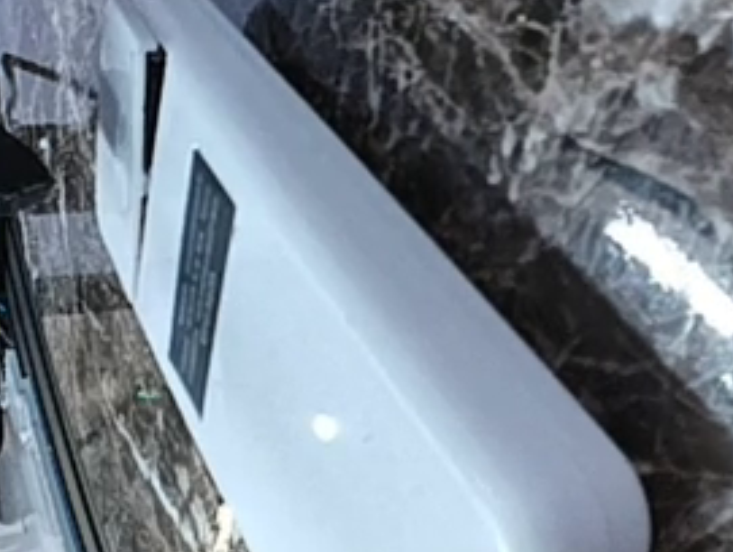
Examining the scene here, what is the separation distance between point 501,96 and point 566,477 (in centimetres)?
4.2

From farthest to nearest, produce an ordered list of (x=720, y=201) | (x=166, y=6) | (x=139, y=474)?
(x=139, y=474) > (x=166, y=6) > (x=720, y=201)

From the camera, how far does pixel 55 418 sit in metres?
0.391

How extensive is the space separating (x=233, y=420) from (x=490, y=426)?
0.171 ft

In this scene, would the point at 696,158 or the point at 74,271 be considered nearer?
the point at 696,158

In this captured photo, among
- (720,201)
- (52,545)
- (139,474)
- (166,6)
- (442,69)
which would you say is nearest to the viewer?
(720,201)

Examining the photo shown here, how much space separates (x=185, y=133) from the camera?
5.12 inches

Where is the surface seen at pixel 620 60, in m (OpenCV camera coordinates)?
(0.023, -0.020, 0.080)

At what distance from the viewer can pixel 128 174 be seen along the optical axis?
157mm

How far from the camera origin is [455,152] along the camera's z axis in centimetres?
10.5

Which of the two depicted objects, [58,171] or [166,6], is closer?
[166,6]

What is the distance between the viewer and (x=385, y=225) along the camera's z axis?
0.337 feet

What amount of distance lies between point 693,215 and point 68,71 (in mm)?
283

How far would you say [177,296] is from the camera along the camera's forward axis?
0.455ft

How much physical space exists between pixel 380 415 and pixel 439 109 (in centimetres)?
3.9

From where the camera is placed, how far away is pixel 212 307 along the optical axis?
126 mm

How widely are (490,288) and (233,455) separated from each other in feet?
0.148

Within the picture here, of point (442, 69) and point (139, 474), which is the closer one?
point (442, 69)

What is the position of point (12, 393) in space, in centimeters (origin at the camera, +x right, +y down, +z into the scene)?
(-20.0, 6.6, 49.5)

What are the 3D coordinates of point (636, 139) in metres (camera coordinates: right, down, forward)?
(0.024, -0.012, 0.079)

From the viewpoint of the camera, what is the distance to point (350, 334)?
92 mm

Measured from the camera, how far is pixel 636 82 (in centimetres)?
7.9
